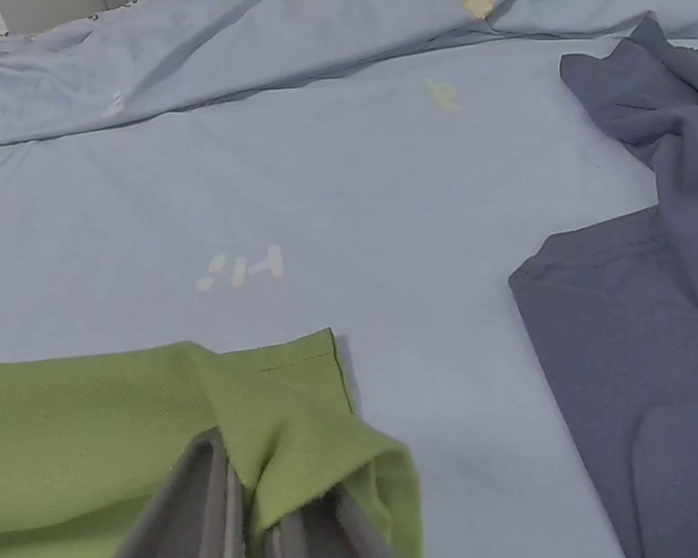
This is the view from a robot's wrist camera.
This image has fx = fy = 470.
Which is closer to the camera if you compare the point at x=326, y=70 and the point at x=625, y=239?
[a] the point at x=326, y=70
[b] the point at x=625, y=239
b
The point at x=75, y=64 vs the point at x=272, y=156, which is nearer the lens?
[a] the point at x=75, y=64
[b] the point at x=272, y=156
b
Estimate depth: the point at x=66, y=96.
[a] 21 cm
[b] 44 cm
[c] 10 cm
b
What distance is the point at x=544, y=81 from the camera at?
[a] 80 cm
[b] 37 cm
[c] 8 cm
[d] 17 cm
b
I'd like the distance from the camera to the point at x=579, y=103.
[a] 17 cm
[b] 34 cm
b
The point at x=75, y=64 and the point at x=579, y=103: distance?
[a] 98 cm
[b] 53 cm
b
